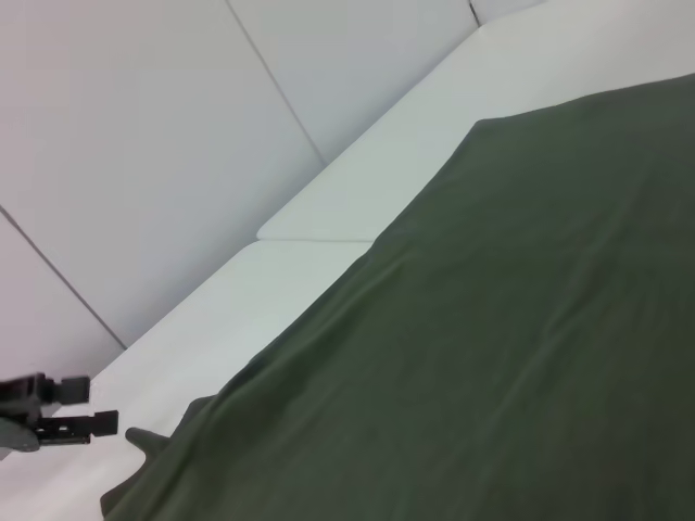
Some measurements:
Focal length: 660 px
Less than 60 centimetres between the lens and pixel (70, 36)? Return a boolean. false
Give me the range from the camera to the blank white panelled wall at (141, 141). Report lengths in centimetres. Depth: 83.0 centimetres.
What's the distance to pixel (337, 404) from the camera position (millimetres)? Around 474 millimetres.
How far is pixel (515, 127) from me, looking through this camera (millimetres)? Pixel (515, 127) sits about 716 millimetres away.
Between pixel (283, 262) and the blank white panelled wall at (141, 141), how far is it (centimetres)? approx 25.2 centimetres
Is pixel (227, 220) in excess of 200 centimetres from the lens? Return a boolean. false
